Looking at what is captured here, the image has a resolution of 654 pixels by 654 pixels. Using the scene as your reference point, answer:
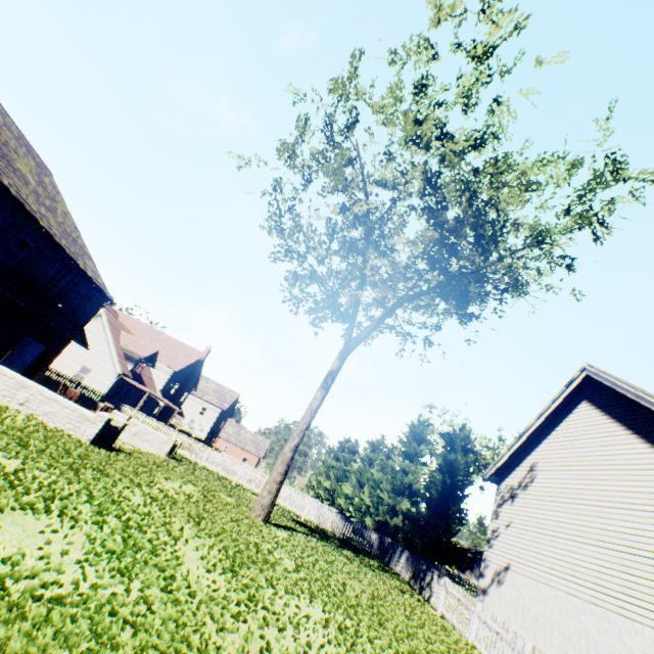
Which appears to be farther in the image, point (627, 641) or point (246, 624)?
point (627, 641)

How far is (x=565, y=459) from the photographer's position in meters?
12.5

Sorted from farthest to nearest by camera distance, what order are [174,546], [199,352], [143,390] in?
[199,352], [143,390], [174,546]

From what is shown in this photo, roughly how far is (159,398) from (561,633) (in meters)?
31.8

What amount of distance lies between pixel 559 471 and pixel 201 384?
57.2 m

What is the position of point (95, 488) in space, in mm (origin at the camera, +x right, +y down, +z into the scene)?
(-5074, 3550, 7168)

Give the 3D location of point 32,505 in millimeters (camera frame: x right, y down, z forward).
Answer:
(-4652, 2814, 5160)

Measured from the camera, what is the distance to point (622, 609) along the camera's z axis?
8586 mm

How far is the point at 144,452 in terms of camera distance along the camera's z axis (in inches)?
597

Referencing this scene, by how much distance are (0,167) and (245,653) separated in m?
20.0

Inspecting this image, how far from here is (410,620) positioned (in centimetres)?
916

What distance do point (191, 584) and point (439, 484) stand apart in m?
25.4

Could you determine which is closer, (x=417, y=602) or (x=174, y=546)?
(x=174, y=546)

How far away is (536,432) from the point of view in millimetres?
14391

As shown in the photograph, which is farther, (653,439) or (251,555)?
(653,439)

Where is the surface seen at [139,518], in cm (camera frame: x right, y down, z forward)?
(-392, 400, 683)

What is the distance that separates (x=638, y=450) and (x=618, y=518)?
7.03ft

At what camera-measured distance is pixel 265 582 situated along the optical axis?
21.1ft

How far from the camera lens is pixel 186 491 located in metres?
11.7

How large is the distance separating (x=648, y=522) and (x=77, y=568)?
13.1 m

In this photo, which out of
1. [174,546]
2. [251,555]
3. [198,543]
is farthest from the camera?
[251,555]

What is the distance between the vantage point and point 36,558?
4.15 m

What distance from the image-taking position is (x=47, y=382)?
20.5m
